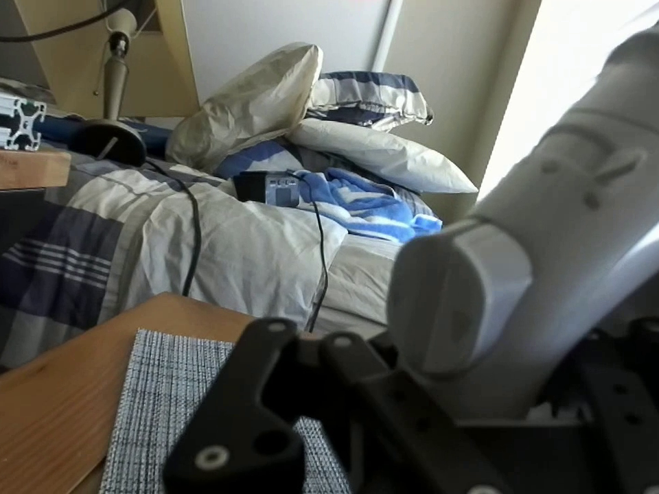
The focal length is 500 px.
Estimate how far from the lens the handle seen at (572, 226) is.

Its depth is about 4.2 inches.

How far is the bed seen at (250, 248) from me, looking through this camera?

The camera is 29.5 inches from the bed seen at (250, 248).

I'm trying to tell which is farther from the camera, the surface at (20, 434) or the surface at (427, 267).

The surface at (20, 434) is the farther one.

